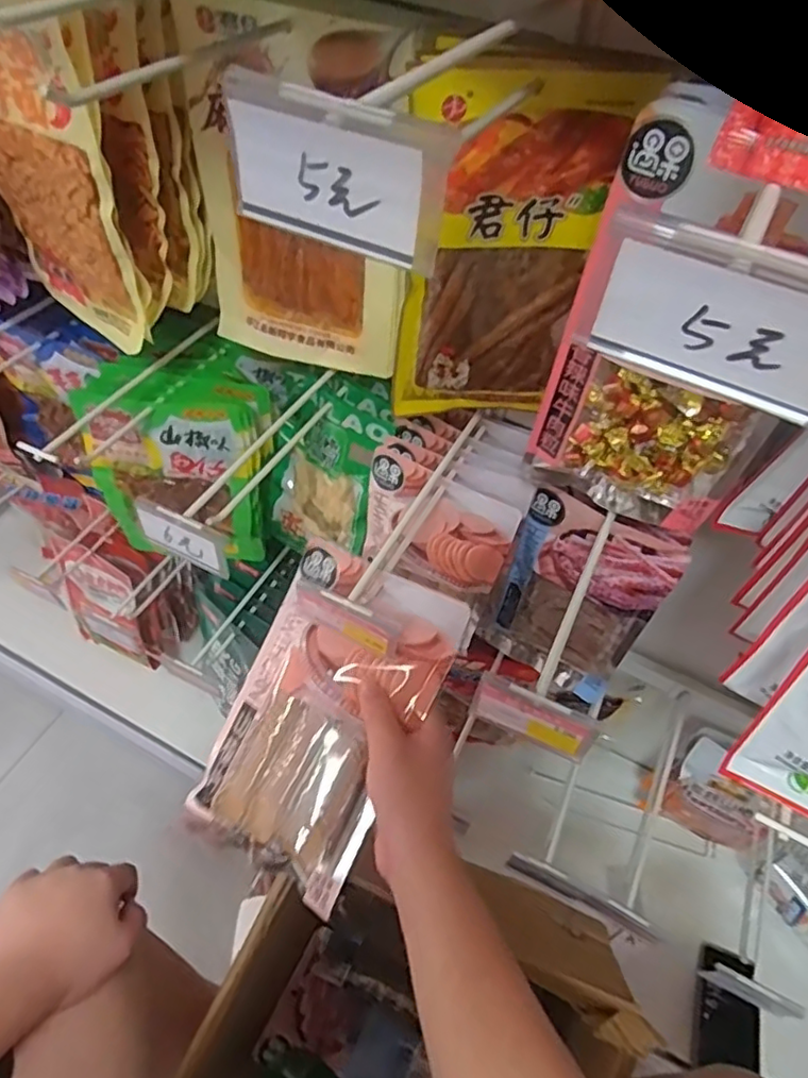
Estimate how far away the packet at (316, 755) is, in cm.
50.7
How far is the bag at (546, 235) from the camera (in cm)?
44.9
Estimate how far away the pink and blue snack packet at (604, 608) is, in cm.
66.1
